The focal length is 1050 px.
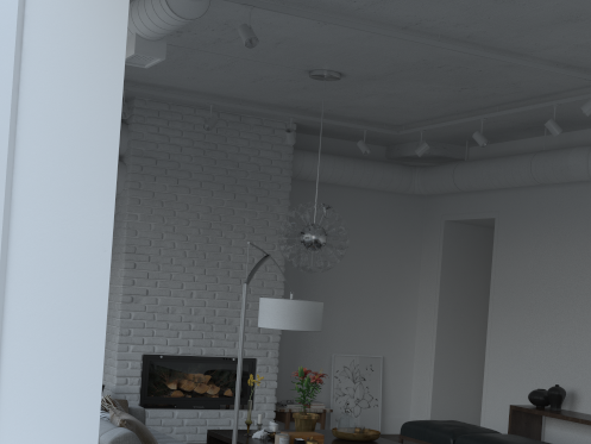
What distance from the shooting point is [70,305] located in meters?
3.61

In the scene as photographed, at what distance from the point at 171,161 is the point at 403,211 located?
9.92ft

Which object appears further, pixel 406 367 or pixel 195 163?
pixel 406 367

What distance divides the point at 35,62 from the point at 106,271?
2.39ft

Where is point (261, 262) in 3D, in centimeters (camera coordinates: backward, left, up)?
(-567, 18, -22)

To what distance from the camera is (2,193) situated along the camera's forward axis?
15.4 feet

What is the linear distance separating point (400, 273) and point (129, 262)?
11.1ft

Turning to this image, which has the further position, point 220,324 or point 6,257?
point 220,324

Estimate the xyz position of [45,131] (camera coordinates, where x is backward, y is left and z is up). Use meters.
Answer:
(-3.60, 0.82, 0.30)

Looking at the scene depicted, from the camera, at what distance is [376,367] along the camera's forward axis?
38.3 ft

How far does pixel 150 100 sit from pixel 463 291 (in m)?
4.12

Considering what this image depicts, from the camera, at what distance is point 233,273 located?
1037 cm

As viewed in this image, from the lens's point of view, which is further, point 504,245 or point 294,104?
point 504,245

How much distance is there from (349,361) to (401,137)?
2508 millimetres

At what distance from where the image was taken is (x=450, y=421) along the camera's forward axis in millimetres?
9170

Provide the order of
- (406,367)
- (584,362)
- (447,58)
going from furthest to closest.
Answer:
1. (406,367)
2. (584,362)
3. (447,58)

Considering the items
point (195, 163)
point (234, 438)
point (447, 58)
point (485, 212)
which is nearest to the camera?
point (234, 438)

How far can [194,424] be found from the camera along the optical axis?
10143mm

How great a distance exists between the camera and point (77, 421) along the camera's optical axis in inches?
142

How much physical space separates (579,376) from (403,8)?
179 inches

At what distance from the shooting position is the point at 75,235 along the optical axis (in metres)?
3.63

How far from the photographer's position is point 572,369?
9523 mm

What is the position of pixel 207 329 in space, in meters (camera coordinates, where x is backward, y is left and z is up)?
(-10.23, 0.85, -1.04)
